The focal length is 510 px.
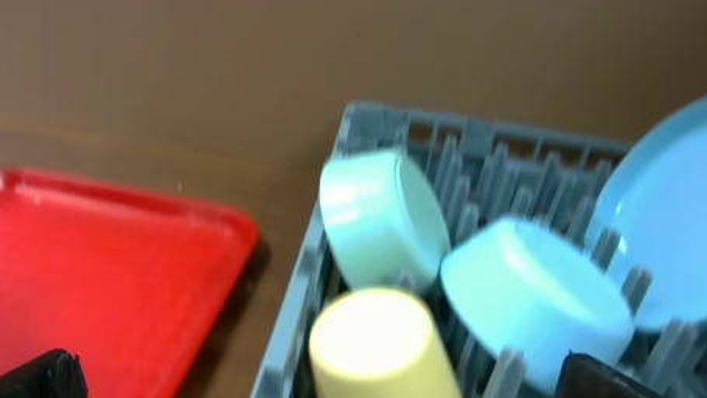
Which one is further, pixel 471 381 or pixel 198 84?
pixel 198 84

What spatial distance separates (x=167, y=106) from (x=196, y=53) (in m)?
0.081

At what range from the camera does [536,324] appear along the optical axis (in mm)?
274

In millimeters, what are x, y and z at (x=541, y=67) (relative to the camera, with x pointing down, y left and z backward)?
(-142, -202, -557)

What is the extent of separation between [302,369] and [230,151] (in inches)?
17.07

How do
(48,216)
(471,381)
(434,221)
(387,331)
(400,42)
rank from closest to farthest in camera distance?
(387,331), (471,381), (434,221), (48,216), (400,42)

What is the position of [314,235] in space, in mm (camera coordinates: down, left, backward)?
(22, 24, -300)

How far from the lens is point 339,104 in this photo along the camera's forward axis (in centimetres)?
59.9

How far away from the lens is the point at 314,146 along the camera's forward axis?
24.59 inches

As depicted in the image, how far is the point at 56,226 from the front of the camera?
436mm

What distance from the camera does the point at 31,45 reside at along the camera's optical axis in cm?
60.7

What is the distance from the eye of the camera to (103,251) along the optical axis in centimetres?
41.7

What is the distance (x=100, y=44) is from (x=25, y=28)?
0.101 meters

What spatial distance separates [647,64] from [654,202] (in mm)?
200

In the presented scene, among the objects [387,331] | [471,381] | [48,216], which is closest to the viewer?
[387,331]

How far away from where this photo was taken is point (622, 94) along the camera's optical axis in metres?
0.561

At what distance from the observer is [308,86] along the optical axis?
592 mm

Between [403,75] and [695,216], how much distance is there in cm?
31.2

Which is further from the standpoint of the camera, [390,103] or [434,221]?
[390,103]

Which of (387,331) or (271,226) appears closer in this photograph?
(387,331)

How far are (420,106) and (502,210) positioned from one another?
14.9 centimetres

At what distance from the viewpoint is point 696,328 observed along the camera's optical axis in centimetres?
28.8

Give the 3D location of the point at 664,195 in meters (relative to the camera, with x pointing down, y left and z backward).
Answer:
(-0.003, -0.248, -0.419)
